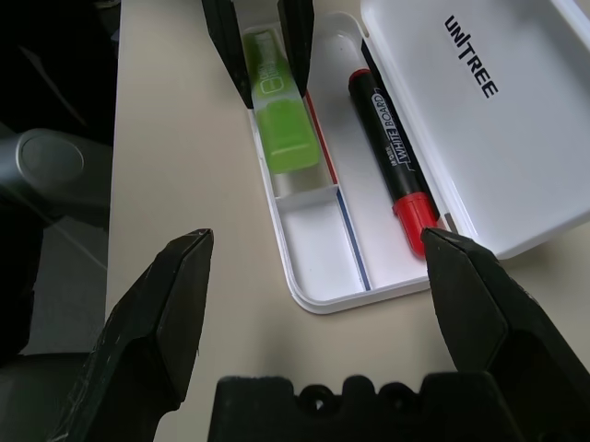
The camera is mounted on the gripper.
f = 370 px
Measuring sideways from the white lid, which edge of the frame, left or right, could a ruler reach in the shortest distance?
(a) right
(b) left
a
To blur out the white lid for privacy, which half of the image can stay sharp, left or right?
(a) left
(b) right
a
